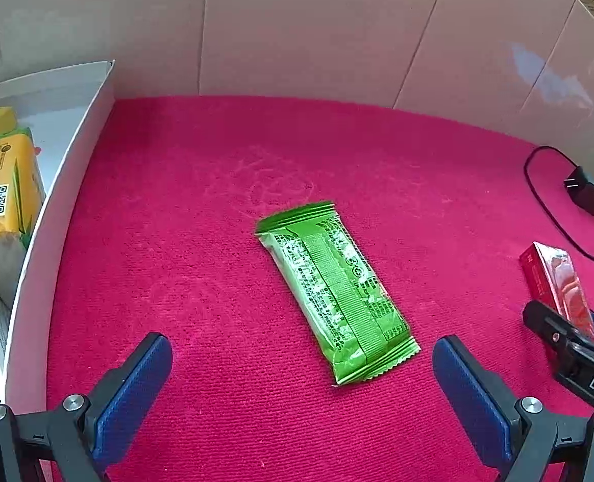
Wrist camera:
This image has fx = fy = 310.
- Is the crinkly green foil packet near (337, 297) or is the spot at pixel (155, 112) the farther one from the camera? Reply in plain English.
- Of the crinkly green foil packet near (337, 297) and the spot at pixel (155, 112), the more distant from the viewpoint is the spot at pixel (155, 112).
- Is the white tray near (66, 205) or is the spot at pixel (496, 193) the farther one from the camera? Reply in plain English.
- Of the white tray near (66, 205) and the spot at pixel (496, 193), the more distant from the viewpoint is the spot at pixel (496, 193).
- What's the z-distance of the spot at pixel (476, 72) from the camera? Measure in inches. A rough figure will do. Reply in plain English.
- The spot at pixel (476, 72) lies at roughly 11 in from the camera.
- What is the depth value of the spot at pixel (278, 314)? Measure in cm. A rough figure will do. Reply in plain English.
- Relative to the camera, the spot at pixel (278, 314) sits at a depth of 14 cm.
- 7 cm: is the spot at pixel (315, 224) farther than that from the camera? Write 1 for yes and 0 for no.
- 1
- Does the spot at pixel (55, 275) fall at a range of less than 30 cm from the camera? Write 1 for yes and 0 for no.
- 1
